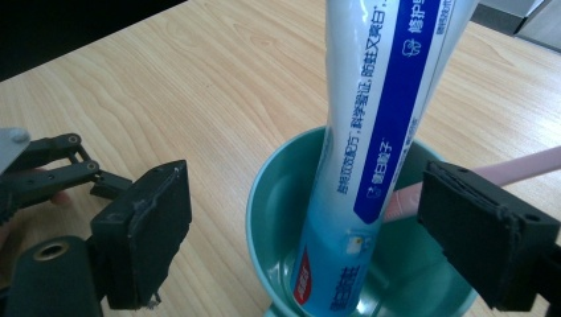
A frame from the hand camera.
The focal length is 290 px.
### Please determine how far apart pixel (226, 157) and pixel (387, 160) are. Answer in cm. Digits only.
17.5

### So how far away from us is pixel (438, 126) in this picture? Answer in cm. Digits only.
25.4

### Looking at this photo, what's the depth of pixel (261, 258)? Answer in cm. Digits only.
11.7

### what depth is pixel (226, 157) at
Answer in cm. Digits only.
25.0

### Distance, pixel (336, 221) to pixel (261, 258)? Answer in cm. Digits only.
3.5

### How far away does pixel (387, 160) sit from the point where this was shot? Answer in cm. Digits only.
9.4

